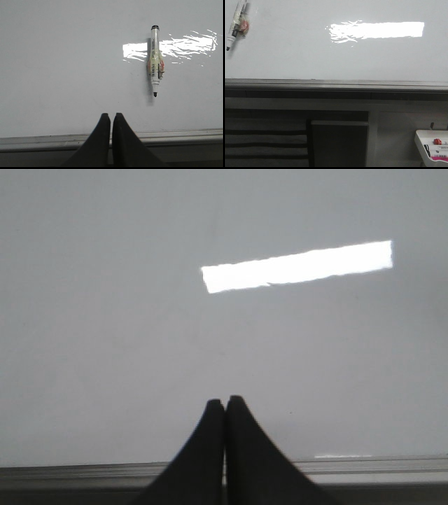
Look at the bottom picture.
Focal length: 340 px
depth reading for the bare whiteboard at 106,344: 32 centimeters
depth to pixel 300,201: 33 centimeters
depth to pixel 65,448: 29 centimeters
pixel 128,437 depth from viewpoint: 29 centimeters
